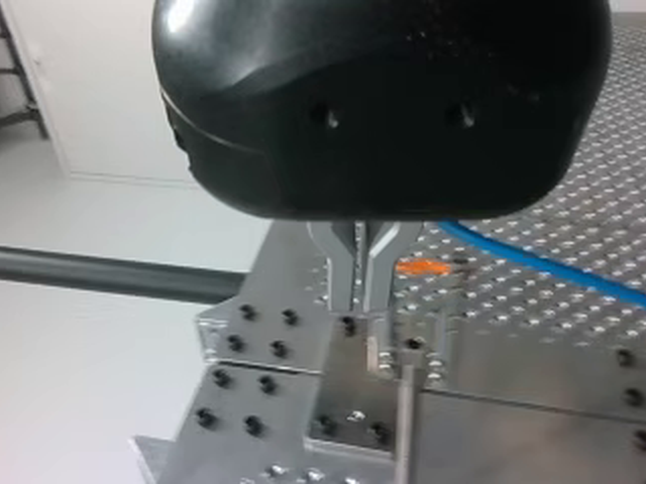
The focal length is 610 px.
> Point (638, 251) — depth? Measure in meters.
Roughly 0.465 m.
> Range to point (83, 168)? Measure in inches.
Roughly 74.5 in.
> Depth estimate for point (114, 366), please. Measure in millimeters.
Roughly 1352 mm.
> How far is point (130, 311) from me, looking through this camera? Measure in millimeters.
Roughly 1480 mm.
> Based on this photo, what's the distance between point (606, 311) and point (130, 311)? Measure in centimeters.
Roughly 125.7 cm.
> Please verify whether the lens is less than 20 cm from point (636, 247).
No.
